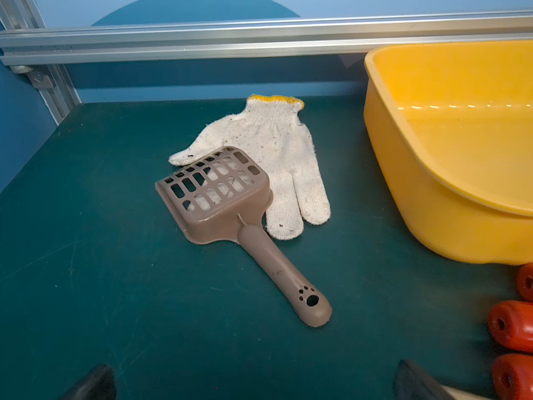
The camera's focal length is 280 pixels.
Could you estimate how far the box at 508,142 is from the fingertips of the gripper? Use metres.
0.348 metres

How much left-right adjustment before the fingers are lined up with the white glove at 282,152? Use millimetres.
right by 30 millimetres

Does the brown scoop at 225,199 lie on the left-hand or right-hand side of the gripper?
left

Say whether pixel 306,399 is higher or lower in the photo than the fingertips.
lower

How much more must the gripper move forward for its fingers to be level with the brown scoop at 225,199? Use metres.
0.135 metres

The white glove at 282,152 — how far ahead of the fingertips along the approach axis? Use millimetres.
216 millimetres

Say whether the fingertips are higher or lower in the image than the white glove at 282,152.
lower

